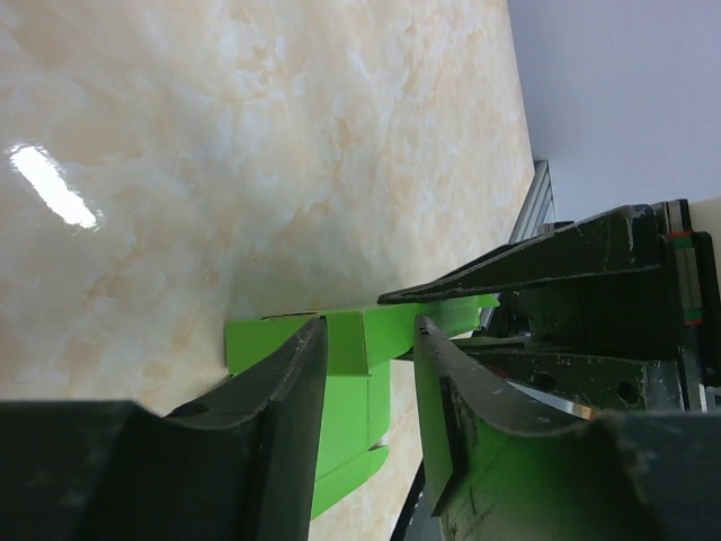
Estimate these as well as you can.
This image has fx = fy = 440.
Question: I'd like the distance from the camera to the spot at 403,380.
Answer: 0.360 m

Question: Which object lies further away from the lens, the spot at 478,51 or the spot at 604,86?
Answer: The spot at 604,86

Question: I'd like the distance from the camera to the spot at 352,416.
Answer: 0.297 m

